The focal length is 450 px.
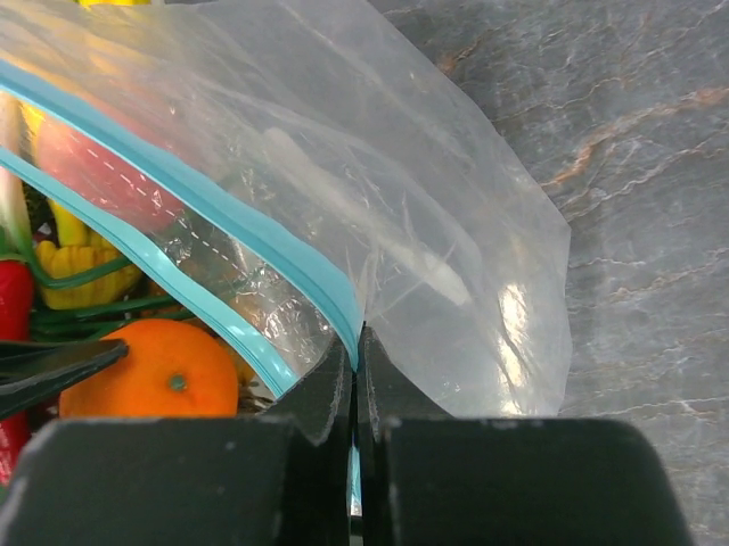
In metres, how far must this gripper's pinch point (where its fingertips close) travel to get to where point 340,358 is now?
0.04

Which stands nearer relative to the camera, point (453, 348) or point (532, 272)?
point (532, 272)

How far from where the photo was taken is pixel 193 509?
30 mm

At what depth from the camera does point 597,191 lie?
0.30 meters

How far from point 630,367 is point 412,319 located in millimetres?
160

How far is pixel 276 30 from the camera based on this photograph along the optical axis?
33.8cm

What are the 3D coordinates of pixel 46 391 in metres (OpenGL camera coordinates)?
(-0.115, -0.043, -0.161)

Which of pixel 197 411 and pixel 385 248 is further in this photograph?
pixel 385 248

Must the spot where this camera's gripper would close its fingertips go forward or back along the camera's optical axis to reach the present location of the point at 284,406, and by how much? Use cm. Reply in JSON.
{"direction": "back", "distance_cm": 6.7}

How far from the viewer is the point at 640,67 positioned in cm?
28.1

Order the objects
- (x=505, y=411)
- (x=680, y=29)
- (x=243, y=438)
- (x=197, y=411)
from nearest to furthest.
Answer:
(x=243, y=438)
(x=197, y=411)
(x=680, y=29)
(x=505, y=411)

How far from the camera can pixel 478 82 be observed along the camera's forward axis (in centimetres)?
30.7

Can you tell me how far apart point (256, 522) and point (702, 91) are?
0.35 metres

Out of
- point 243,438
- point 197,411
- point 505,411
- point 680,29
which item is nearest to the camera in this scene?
point 243,438

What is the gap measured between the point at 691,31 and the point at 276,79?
0.913ft

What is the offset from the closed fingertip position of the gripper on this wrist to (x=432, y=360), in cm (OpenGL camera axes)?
(5.8, -4.8, -20.6)

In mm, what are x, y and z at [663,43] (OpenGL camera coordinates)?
(188, 144, -275)

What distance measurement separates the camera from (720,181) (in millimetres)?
282

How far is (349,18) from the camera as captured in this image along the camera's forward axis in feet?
1.07

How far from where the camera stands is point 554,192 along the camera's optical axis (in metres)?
0.31

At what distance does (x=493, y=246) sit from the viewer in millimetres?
336

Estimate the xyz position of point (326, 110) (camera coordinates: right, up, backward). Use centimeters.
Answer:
(-2.8, 12.7, -34.6)

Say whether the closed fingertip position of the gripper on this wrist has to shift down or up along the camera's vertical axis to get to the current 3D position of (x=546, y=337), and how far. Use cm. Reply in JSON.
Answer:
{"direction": "down", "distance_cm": 2.7}

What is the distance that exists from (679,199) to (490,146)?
0.13 m

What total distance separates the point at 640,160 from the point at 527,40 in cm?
11.0

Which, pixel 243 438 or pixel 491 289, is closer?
pixel 243 438

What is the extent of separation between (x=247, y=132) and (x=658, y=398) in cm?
36.1
